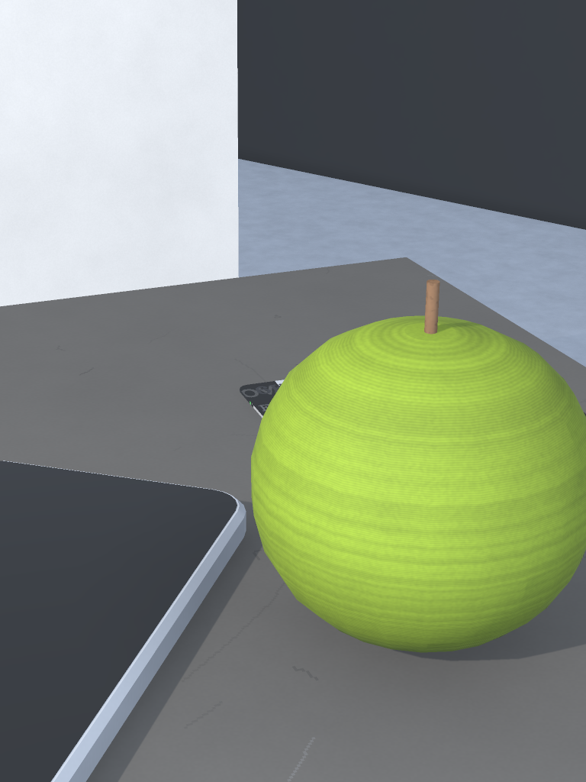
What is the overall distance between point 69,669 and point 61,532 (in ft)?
0.177

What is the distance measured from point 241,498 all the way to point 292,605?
5.2 centimetres

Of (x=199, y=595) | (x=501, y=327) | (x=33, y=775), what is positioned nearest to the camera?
(x=33, y=775)

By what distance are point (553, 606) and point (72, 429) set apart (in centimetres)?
14.6

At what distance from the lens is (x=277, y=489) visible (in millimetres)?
266

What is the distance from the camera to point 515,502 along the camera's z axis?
0.829ft

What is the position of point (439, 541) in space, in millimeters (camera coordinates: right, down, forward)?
(26, 27, 251)

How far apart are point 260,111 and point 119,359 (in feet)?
13.162

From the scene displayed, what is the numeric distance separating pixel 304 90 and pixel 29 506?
4.006 metres

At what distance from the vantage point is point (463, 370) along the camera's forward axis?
26.0 cm

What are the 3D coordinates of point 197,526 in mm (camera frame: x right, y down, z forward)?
(-21, 30, 316)

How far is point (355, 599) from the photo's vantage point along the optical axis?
261mm

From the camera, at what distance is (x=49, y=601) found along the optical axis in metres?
0.286

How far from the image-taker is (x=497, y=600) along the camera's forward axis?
10.19 inches

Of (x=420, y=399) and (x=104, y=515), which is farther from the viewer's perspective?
(x=104, y=515)

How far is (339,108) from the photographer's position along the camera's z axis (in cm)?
415.7

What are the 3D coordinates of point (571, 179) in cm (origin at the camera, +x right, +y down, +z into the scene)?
(74.1, -56.1, 374.5)

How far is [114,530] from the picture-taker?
31.4 centimetres

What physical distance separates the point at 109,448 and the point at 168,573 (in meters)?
0.083

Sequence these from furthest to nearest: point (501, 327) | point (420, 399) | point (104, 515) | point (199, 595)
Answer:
point (501, 327)
point (104, 515)
point (199, 595)
point (420, 399)

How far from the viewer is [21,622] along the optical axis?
279mm

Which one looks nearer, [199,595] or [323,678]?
[323,678]

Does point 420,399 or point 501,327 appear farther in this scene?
point 501,327
